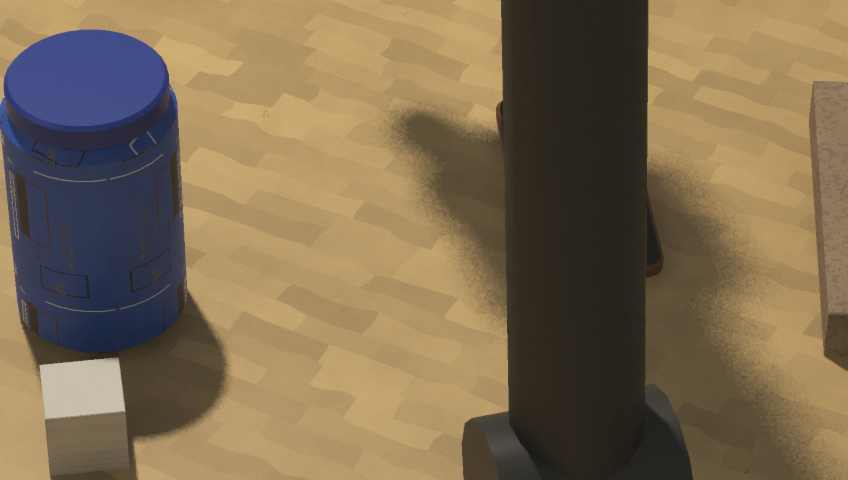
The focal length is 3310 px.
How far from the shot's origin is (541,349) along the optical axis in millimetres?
1371

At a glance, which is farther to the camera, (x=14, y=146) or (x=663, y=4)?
(x=663, y=4)

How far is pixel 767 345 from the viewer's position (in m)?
1.681

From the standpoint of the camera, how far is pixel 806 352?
5.504ft

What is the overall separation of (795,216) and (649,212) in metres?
0.079

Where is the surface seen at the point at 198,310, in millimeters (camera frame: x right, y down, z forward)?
(-116, 36, 1698)

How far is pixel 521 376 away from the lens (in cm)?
138.8

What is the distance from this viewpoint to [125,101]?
1590 mm

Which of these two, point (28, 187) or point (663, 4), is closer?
point (28, 187)

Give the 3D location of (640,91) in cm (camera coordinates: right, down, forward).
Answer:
(8.6, -5.9, 131.6)

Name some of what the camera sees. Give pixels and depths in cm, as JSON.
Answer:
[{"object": "block", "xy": [84, 416], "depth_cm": 158.4}]

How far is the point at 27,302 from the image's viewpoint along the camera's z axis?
5.465 ft

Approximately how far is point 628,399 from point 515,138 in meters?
0.135

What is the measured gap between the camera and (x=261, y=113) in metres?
1.820

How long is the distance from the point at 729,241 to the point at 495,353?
0.499ft

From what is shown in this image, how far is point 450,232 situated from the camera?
1746mm

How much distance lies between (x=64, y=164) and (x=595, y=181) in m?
0.357

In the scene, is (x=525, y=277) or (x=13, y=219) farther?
(x=13, y=219)
